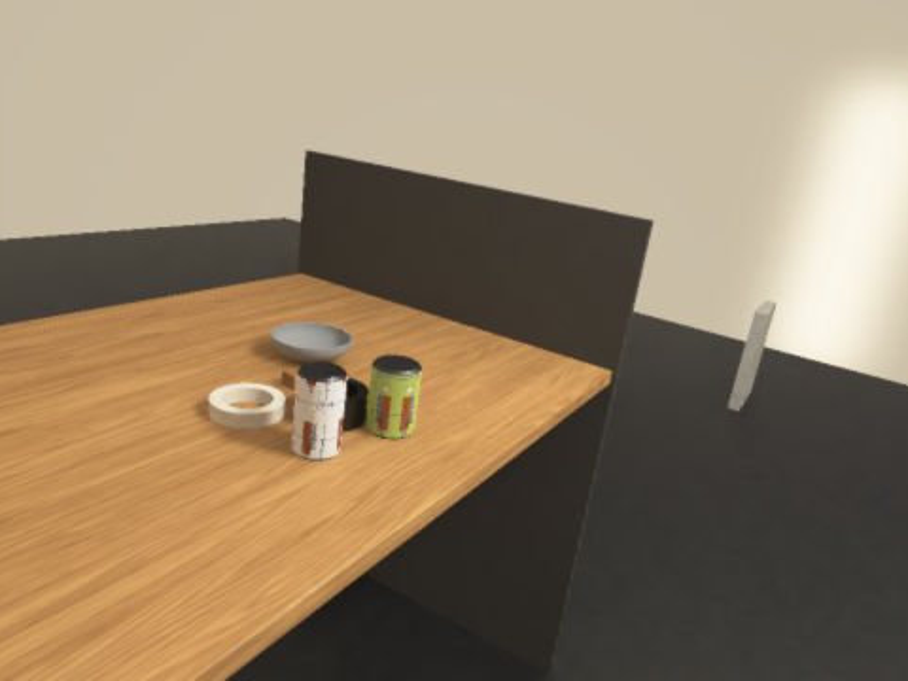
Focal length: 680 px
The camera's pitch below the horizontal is 19°.
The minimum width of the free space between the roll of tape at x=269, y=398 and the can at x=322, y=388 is 7 centimeters.
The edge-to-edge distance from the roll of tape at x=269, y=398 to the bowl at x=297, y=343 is 14 centimeters.
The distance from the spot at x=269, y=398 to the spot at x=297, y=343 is 27 centimeters.
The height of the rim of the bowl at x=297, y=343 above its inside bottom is 4 centimeters.
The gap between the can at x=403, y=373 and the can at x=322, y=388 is 6 centimeters.
